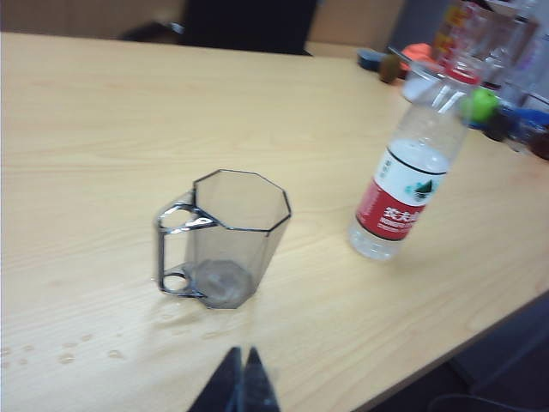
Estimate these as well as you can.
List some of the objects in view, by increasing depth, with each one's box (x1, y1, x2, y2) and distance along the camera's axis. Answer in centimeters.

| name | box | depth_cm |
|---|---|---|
| clear plastic mug | [155, 169, 291, 308] | 35.7 |
| plastic water bottle | [348, 61, 480, 260] | 38.6 |
| brown object | [2, 33, 549, 412] | 52.5 |
| green ball | [462, 88, 499, 124] | 91.2 |
| clear plastic cup | [401, 61, 443, 102] | 96.6 |
| brown object | [379, 54, 401, 83] | 106.2 |
| blue object | [357, 49, 386, 72] | 114.8 |
| orange object | [401, 43, 434, 70] | 121.6 |
| black chair | [120, 0, 317, 54] | 136.8 |

